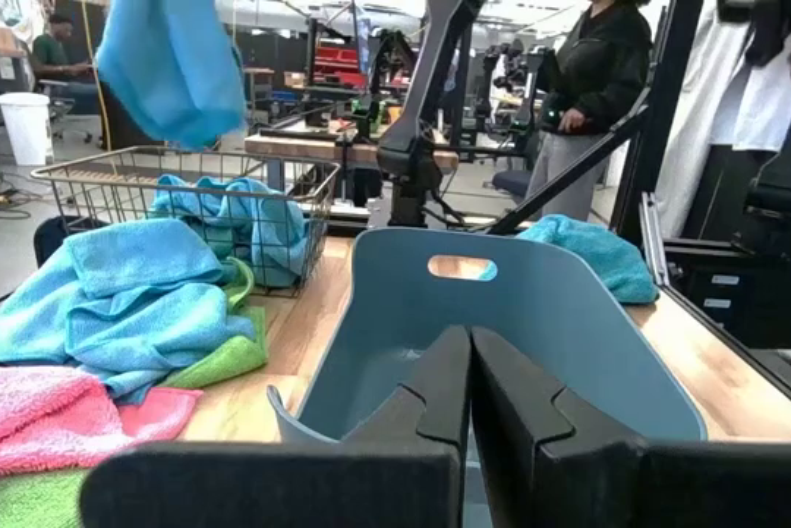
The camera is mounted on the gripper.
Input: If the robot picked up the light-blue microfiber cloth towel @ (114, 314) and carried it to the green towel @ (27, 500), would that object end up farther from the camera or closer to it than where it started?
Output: closer
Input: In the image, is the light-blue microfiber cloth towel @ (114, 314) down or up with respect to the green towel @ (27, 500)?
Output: up
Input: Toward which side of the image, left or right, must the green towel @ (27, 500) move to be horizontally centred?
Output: right
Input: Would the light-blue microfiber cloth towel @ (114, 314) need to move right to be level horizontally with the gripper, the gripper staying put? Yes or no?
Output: Yes.
